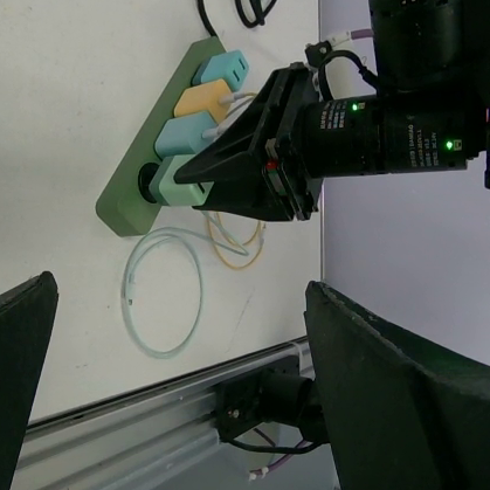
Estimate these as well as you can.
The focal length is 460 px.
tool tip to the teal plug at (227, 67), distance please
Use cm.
34.9 cm
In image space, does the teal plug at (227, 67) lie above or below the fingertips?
above
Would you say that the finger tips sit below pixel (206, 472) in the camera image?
nope
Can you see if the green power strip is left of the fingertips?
yep
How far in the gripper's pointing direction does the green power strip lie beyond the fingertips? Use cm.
18.3 cm
